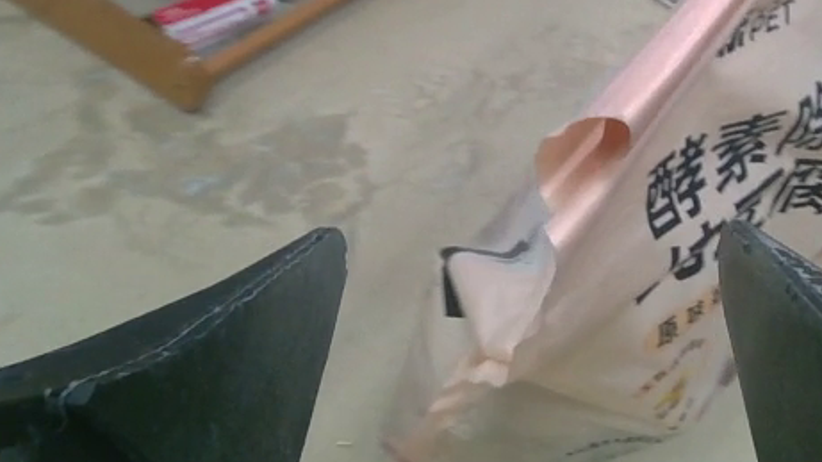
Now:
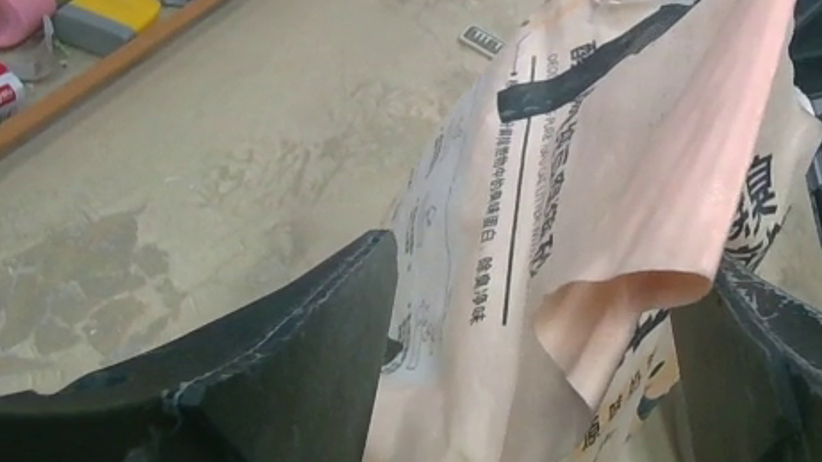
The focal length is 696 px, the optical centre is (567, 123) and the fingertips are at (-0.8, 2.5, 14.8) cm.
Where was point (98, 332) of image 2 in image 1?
[308, 205]
